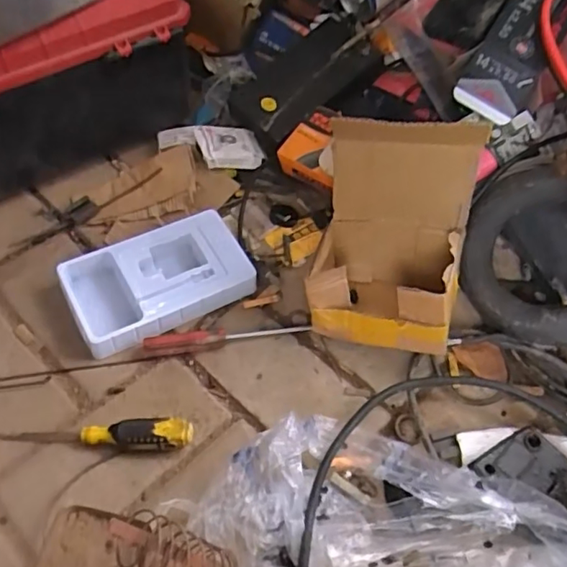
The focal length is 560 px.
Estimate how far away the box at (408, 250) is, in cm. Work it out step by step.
Endpoints: (411, 124), (374, 345)
Physical span ~ 20.8 cm
Span in pixels = sqrt((411 - 374)**2 + (345 - 124)**2) = 224 px
Depth = focal length * physical span / span in pixels = 560 * 20.8 / 224 = 52.0 cm
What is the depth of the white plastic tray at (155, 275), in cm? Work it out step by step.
Endpoints: (73, 317), (242, 249)
Physical span ~ 18.8 cm
Span in pixels = sqrt((242 - 73)**2 + (317 - 249)**2) = 182 px
Depth = focal length * physical span / span in pixels = 560 * 18.8 / 182 = 57.8 cm
